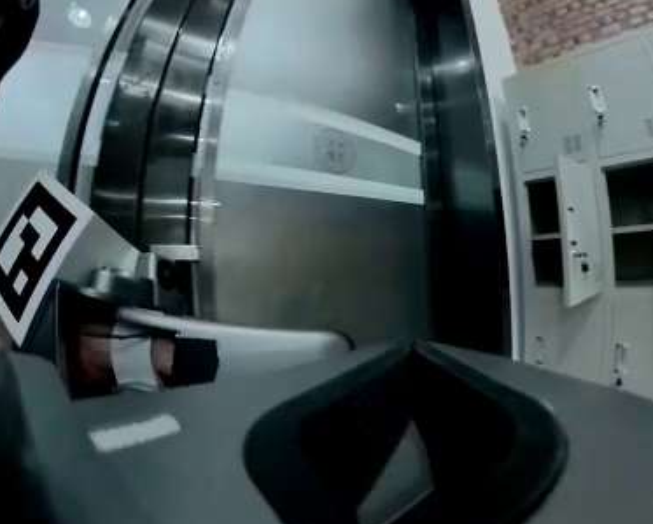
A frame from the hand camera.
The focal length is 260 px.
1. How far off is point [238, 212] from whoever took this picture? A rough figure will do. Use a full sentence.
The distance from the camera to point [238, 212] comes out to 59cm.
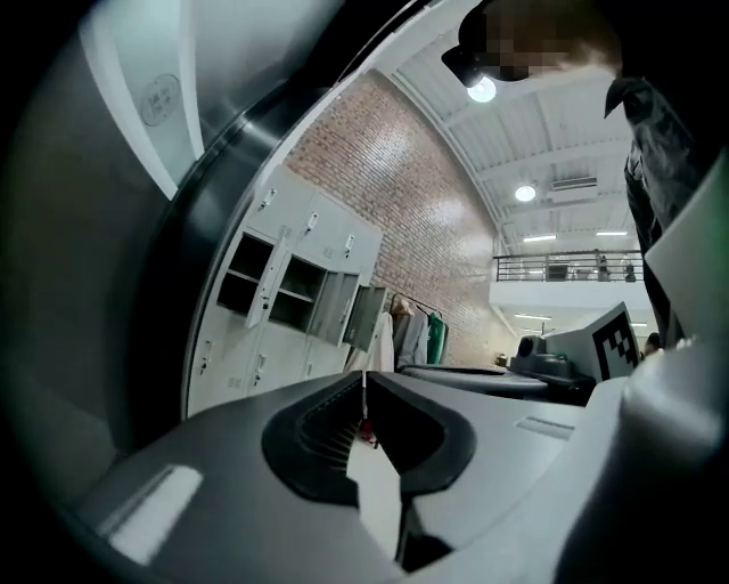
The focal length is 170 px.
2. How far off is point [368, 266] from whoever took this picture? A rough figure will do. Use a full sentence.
The distance from the camera to point [368, 266] comes out to 127cm.
